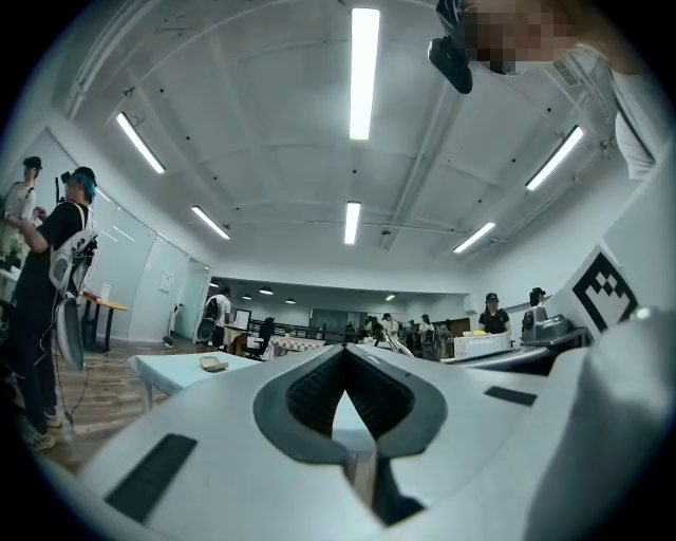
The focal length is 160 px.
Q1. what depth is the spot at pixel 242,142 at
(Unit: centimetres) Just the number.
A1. 200.6

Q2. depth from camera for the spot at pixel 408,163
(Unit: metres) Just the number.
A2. 2.223

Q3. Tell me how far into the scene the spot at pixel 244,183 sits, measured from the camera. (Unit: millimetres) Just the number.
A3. 2870

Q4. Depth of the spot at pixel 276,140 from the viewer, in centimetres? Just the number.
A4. 204.1

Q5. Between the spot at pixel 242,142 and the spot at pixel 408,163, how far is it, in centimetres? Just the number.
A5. 278.6

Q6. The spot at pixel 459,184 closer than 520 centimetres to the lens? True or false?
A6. true

